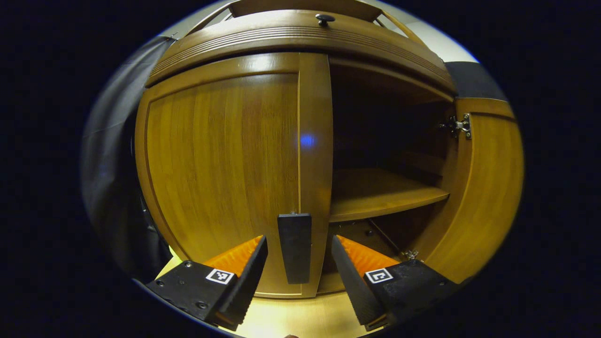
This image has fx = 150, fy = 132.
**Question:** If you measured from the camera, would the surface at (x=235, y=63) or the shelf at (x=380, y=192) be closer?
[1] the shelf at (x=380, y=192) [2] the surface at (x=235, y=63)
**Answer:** 2

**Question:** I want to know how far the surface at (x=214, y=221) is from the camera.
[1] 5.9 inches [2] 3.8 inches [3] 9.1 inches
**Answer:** 1

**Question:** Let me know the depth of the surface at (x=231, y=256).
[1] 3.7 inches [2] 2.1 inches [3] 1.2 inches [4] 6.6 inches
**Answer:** 1

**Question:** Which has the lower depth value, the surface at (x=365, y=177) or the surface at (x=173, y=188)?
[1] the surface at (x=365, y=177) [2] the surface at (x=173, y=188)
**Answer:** 2

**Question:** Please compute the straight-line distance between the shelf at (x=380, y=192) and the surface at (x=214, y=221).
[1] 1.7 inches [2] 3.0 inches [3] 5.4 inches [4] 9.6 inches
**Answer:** 4

